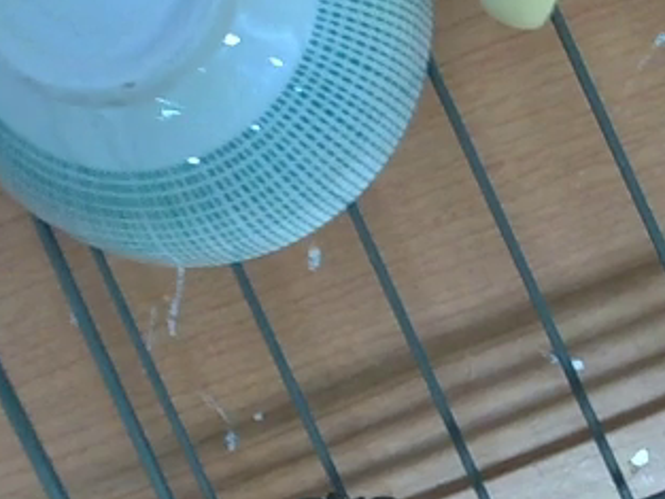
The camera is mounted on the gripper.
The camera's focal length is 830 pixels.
What depth does the camera see the point at column 98, row 81 at?
1: 5.5 inches
2: 9.6 inches
Answer: 1
Which one is closer up, the point at column 219, row 64 or the point at column 602, row 451?
1: the point at column 602, row 451
2: the point at column 219, row 64
Answer: 2
More than 4 inches between the camera and the point at column 619, row 262?
1: Yes
2: No
Answer: 1
distance camera the point at column 175, row 272
1: 4.9 inches
2: 8.6 inches
Answer: 2
What depth does the camera see the point at column 487, row 185 at?
1: 11.7 inches
2: 8.1 inches
Answer: 2
What's the depth of the point at column 538, row 387 in this frame?
1: 37.3 inches
2: 3.9 inches
3: 8.3 inches
4: 17.6 inches
Answer: 3
